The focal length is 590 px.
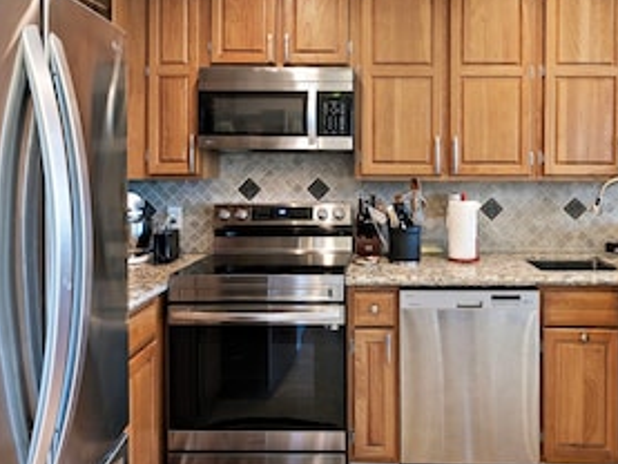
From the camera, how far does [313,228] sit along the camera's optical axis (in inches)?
129

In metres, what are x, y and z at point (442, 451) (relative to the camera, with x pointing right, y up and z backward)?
(0.62, -0.96, -2.71)

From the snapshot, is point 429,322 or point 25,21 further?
point 429,322

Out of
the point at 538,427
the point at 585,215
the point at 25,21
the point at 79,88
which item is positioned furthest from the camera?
the point at 585,215

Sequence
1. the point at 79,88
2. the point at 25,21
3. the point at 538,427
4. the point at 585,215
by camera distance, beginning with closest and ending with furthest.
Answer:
the point at 25,21 < the point at 79,88 < the point at 538,427 < the point at 585,215

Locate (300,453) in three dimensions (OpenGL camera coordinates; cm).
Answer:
(-1, -94, -274)

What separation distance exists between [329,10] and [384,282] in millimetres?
1395

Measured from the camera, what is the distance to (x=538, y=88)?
9.30ft

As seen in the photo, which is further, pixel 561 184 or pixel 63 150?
pixel 561 184

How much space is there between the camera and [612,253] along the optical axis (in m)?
3.04

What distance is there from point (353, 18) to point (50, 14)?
2.06 meters

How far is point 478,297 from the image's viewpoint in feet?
8.56

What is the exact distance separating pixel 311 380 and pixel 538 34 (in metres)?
2.00

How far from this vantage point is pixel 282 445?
2.74 metres

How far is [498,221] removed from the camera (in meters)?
3.23

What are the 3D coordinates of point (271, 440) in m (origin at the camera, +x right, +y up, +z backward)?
(-0.14, -0.88, -2.74)

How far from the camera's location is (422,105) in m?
2.93

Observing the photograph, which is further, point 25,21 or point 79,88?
point 79,88

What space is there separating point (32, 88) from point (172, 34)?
7.12 ft

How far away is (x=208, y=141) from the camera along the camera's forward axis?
9.89ft

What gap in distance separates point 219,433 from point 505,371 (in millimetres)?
1271

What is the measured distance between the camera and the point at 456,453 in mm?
2703

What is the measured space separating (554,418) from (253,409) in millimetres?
1329
